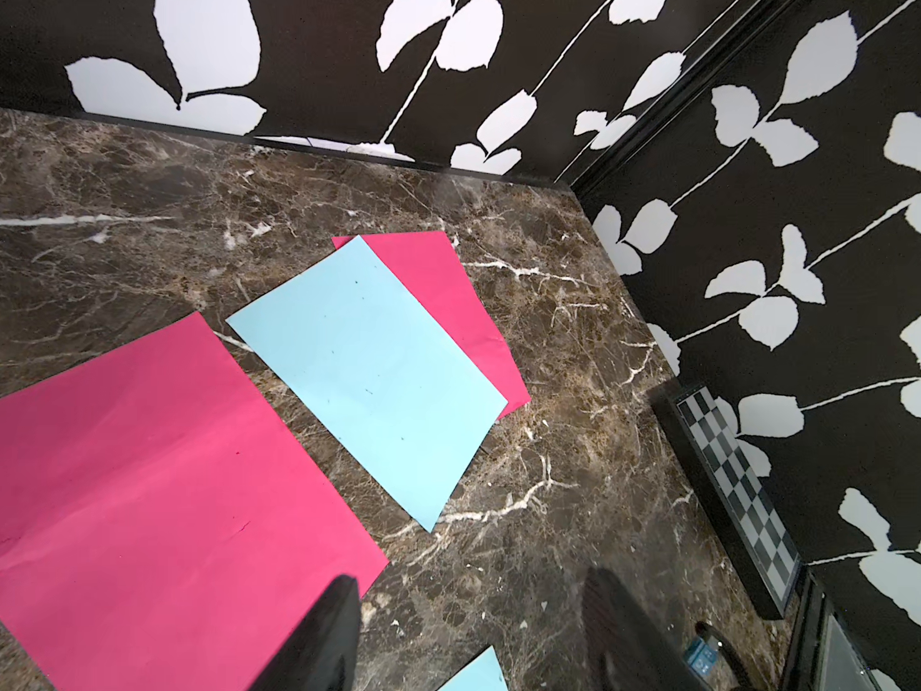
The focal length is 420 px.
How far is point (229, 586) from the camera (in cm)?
23.8
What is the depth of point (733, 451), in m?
0.65
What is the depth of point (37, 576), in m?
0.20
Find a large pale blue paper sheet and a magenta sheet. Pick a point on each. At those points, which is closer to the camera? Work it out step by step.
Large pale blue paper sheet: pixel (342, 331), depth ≈ 35.4 cm
Magenta sheet: pixel (125, 499), depth ≈ 22.7 cm
Compare the depths: 22.7 < 35.4
Closer: magenta sheet
